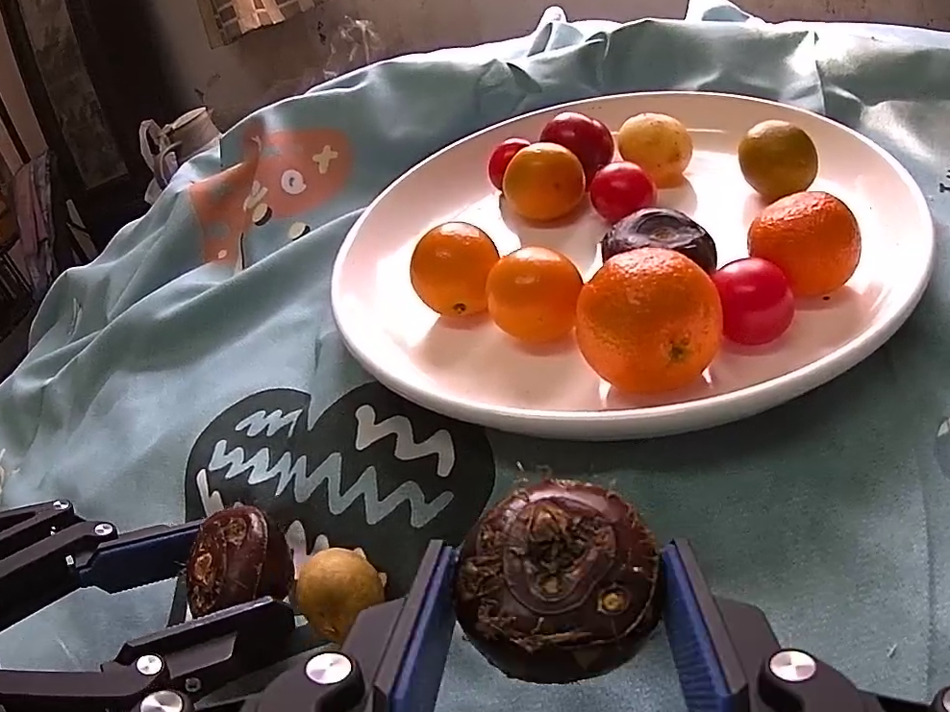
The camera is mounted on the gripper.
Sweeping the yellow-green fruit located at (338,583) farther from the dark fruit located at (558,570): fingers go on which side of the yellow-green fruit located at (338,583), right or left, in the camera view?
Right
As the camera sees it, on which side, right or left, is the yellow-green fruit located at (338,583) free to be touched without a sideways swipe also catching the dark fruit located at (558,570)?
Left
